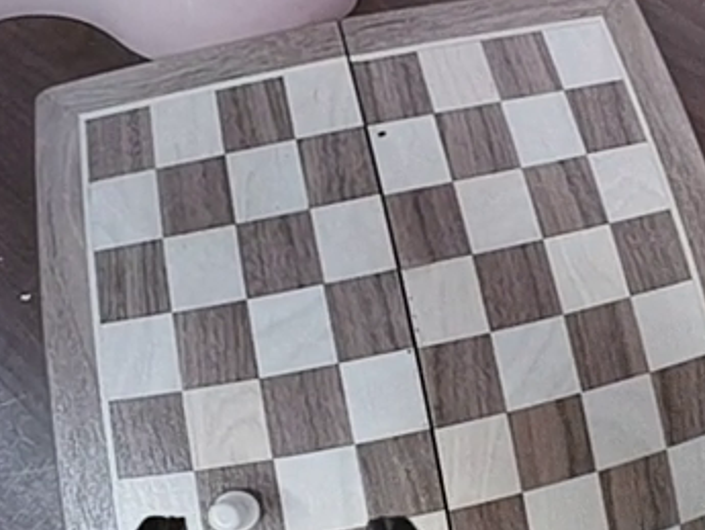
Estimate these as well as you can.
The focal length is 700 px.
Now find how far the point at column 665, row 344 is from the point at column 650, row 506. [cm] Reply in plain English.
It's about 6.2 cm.
Find the distance between the point at column 650, row 506 and the camera. [cm] Reply in plain English.
24.0 cm, roughly.
the depth at the point at column 632, row 381 (cm)? Reply in plain English.
Depth: 25.2 cm.
Tell me the distance from the viewpoint to the point at column 665, row 344. [cm] Reply in plain English.
I'd say 25.6 cm.
